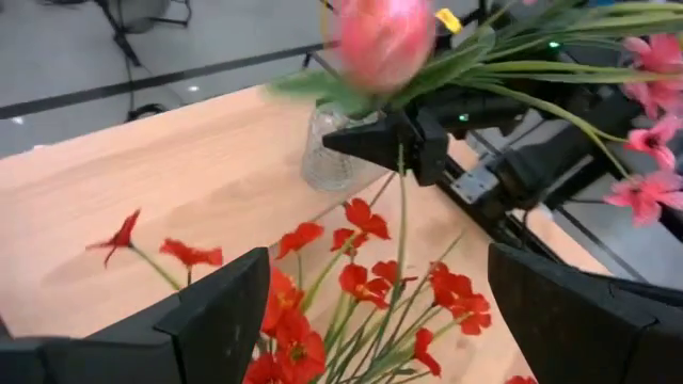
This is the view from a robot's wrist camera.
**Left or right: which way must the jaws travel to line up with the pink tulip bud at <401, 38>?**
right

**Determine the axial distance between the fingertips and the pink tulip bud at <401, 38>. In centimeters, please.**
~14.6 centimeters

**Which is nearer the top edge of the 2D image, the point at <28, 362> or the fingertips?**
the fingertips

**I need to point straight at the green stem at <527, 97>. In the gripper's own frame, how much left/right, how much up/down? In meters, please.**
right 0.157 meters, up 0.033 meters

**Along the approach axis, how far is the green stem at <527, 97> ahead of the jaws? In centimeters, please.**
~23.0 centimeters

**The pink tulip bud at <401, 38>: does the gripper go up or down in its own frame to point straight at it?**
up

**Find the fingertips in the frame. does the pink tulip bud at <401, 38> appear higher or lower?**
higher

